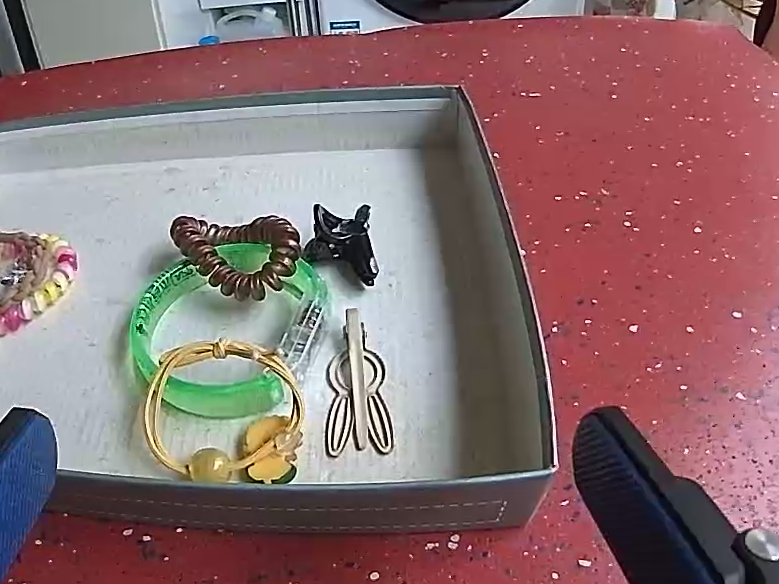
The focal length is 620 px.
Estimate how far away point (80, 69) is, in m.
0.462
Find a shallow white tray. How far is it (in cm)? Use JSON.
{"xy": [448, 312], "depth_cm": 22.9}
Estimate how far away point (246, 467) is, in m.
0.181
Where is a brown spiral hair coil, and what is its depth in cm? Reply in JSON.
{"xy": [198, 239], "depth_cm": 23.5}
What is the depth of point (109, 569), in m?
0.164
